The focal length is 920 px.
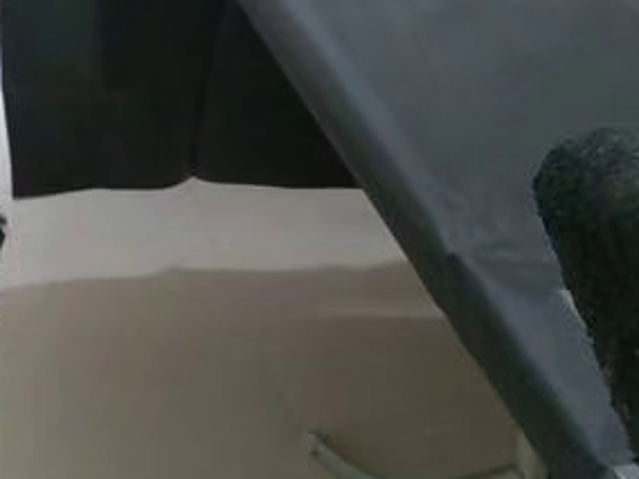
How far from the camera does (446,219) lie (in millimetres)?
255

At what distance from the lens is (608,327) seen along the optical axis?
9.6 centimetres

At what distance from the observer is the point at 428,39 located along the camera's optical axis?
32.7 centimetres

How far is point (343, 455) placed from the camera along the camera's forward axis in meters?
1.05

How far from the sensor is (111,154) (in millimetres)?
866

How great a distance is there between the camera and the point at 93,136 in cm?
84.8

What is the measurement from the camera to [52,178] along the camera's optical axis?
35.22 inches

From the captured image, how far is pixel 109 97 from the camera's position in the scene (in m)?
0.81

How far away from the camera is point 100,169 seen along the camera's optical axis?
0.88 m

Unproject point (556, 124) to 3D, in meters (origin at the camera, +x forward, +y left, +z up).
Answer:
(0.291, -0.072, 0.036)

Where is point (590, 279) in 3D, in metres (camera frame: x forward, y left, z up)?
(0.098, -0.027, -0.004)
